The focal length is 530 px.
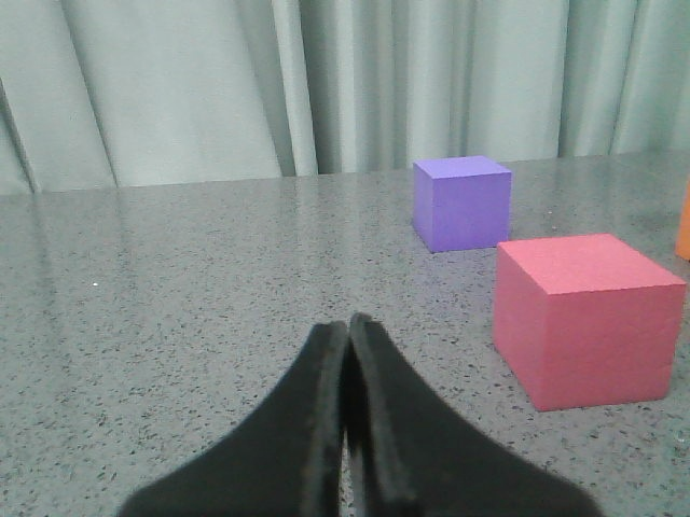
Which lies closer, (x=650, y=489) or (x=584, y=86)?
(x=650, y=489)

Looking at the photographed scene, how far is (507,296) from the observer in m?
0.264

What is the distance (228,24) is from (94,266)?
1.044ft

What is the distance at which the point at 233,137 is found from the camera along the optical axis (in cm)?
63.4

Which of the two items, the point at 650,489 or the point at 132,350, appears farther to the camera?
the point at 132,350

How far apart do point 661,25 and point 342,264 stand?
52.3cm

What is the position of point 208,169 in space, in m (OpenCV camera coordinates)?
(-0.167, -0.079, 0.645)

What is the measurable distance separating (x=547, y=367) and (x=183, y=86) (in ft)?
1.703

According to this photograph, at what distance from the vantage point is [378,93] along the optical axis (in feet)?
2.159

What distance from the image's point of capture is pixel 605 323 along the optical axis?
0.734 feet

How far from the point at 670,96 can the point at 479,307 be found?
529mm

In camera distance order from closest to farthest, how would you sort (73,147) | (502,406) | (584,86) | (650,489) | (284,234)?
(650,489) < (502,406) < (284,234) < (73,147) < (584,86)

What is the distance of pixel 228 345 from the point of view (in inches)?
11.82

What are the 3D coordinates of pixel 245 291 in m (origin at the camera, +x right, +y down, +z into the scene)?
(-0.069, 0.039, 0.363)

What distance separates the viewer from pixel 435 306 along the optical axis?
331mm

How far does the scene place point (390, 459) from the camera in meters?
0.066

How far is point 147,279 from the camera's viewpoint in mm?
390

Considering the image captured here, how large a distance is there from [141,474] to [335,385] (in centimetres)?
16.4

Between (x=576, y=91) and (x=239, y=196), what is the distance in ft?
1.428

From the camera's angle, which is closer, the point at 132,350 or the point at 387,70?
the point at 132,350

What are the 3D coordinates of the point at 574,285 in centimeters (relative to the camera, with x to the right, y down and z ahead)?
(9.6, 2.2, 22.3)

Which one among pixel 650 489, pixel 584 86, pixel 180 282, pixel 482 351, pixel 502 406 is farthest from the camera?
pixel 584 86

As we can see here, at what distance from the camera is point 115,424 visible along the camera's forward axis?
24.3 cm
